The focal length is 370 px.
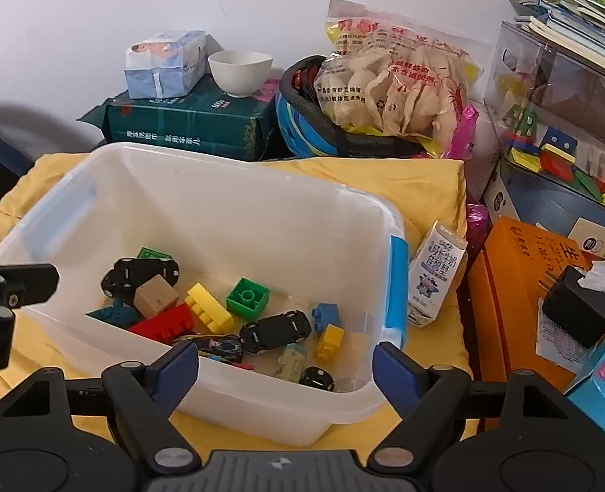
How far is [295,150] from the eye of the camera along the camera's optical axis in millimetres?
554

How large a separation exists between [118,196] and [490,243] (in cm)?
41.4

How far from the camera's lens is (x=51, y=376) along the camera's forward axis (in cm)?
7.1

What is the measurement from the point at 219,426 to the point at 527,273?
1.061 feet

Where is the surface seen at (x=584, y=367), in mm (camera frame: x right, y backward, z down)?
(212, -210, 87)

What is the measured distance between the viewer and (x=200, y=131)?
52.6 cm

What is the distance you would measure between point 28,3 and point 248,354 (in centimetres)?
92.5

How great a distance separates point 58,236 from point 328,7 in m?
0.546

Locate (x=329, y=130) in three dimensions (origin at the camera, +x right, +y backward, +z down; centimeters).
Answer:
(3.7, -48.8, -15.5)

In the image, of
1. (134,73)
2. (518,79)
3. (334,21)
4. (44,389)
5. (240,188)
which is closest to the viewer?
(44,389)

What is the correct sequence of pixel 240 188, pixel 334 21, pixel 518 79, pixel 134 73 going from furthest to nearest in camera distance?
1. pixel 334 21
2. pixel 134 73
3. pixel 518 79
4. pixel 240 188

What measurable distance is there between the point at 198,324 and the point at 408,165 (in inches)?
11.75

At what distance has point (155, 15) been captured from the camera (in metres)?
0.589

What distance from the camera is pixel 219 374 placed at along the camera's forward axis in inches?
6.76

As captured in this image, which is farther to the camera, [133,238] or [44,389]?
[133,238]

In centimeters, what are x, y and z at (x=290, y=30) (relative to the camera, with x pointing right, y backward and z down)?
(-1.7, -58.3, -38.0)

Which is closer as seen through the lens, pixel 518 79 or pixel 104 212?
pixel 104 212

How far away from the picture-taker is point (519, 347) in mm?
294

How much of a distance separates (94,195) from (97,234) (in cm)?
4.0

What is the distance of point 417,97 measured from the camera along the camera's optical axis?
1.475ft

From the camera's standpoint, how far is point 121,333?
17.7 cm

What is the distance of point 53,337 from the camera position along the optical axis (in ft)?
0.794

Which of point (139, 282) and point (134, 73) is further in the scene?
point (134, 73)
